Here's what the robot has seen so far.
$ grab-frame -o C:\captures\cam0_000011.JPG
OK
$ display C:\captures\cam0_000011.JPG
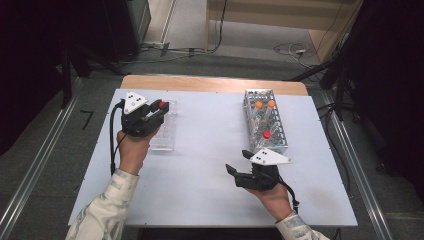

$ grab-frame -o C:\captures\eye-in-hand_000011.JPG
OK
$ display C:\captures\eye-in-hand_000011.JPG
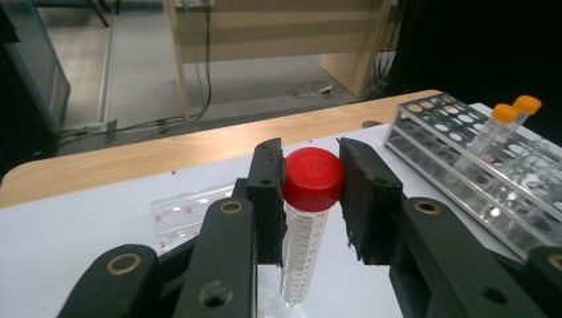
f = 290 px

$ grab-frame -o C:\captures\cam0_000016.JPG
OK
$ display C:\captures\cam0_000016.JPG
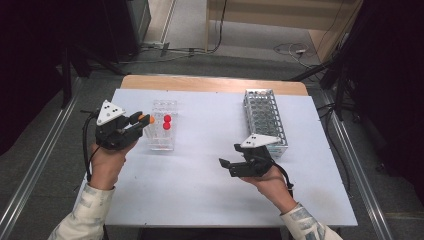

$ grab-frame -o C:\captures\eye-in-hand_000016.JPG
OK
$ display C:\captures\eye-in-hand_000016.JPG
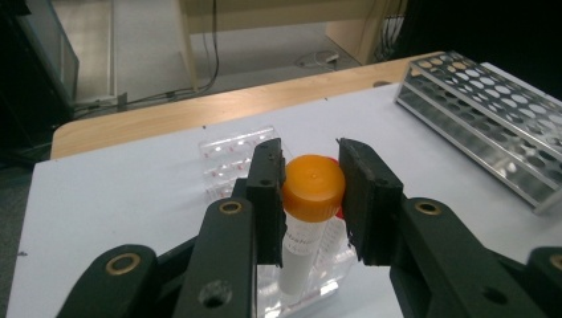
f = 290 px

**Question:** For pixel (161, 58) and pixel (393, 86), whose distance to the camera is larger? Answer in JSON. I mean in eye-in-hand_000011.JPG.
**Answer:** {"result": "pixel (161, 58)"}

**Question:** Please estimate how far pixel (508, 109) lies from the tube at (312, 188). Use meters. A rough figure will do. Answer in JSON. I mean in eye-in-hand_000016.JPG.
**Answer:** {"result_m": 0.4}

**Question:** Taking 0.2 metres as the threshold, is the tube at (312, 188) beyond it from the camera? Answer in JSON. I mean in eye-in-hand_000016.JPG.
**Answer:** {"result": false}

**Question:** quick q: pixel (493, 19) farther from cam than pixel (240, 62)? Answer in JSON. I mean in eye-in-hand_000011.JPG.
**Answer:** {"result": false}

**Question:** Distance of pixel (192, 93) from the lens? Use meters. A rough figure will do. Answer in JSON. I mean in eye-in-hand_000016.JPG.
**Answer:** {"result_m": 1.7}

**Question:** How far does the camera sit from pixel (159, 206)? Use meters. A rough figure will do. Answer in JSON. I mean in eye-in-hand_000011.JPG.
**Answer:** {"result_m": 0.2}

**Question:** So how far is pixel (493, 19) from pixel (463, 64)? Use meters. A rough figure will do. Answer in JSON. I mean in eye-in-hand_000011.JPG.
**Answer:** {"result_m": 0.2}

